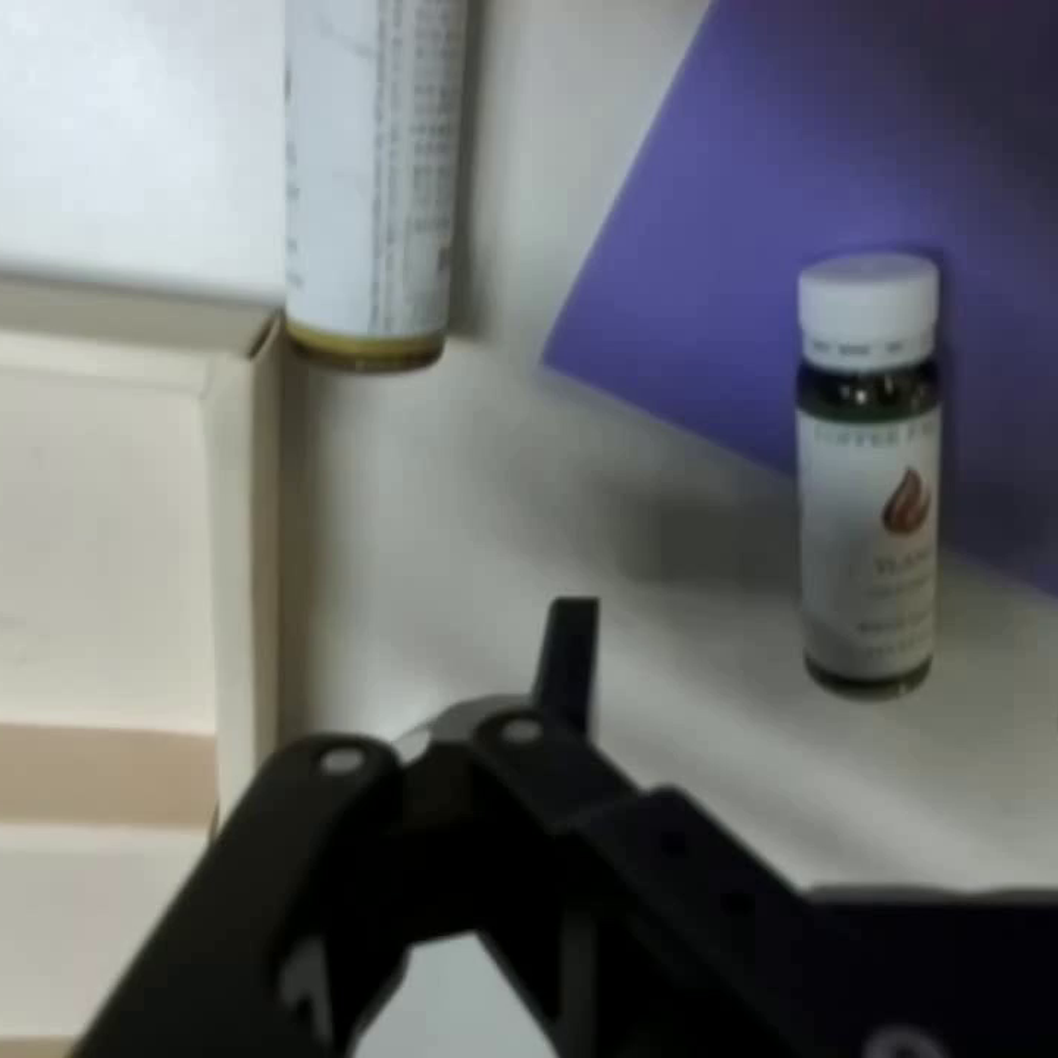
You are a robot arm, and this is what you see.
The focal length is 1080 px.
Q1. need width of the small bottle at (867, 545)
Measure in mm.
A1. 25 millimetres

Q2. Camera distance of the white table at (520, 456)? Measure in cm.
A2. 19.5 centimetres

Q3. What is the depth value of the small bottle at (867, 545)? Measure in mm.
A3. 192 millimetres

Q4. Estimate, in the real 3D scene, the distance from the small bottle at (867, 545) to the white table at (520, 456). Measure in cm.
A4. 6.4 centimetres

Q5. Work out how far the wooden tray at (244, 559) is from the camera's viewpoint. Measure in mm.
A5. 177 millimetres

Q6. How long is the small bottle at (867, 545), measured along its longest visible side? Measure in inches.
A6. 3.1 inches

